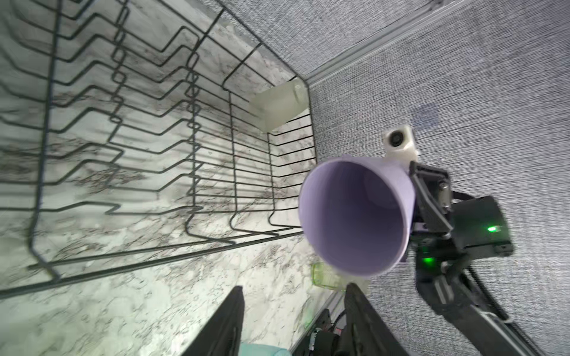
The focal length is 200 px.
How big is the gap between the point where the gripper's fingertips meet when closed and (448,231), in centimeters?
18.7

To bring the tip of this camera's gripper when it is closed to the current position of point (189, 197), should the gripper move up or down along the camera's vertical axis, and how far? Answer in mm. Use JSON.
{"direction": "up", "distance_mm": 29}

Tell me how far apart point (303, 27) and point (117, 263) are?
25.74 inches

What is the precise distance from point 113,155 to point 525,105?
0.862m

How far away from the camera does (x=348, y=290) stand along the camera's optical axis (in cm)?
9.0

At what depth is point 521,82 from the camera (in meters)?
0.503

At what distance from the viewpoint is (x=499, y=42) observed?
0.521m

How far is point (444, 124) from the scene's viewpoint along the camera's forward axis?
590mm

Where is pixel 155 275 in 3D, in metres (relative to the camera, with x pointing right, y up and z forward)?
(-0.184, -0.115, 0.265)

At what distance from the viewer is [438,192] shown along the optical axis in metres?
0.215

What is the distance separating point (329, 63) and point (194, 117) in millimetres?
586

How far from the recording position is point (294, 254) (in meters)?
0.521

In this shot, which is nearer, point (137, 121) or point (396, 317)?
point (137, 121)

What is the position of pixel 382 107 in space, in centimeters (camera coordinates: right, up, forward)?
(30.4, 23.8, 67.6)

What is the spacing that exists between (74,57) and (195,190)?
20.3 cm

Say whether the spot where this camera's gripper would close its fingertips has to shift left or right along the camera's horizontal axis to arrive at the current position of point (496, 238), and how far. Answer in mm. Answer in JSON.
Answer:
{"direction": "right", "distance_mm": 246}

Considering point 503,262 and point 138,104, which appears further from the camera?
point 503,262

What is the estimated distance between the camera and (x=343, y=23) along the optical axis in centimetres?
58.8

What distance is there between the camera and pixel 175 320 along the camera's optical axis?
0.274 meters

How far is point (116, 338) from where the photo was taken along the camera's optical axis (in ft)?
0.735

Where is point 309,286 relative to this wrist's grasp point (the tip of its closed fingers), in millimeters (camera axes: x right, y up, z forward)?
(44, -217, 455)

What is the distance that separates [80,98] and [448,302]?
20.96 inches

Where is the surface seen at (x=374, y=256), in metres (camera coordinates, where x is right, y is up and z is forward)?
(0.066, -0.056, 0.162)

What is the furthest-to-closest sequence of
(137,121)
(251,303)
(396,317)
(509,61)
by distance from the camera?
(396,317)
(509,61)
(251,303)
(137,121)

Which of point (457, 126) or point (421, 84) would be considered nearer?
point (457, 126)

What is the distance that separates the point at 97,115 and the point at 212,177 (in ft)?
0.543

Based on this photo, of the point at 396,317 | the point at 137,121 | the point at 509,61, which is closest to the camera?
the point at 137,121
